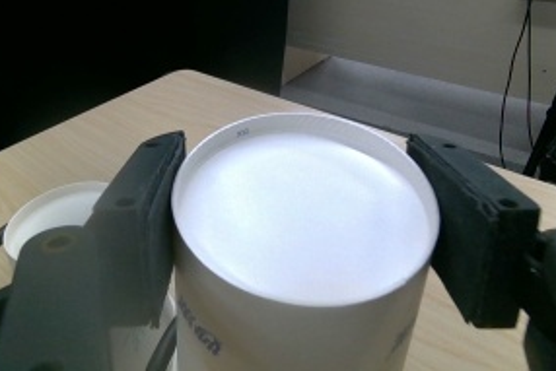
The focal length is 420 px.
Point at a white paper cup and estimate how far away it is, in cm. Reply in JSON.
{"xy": [306, 210], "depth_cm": 8.3}
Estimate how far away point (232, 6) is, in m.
1.24
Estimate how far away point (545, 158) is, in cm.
85.4
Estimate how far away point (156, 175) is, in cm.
7.9
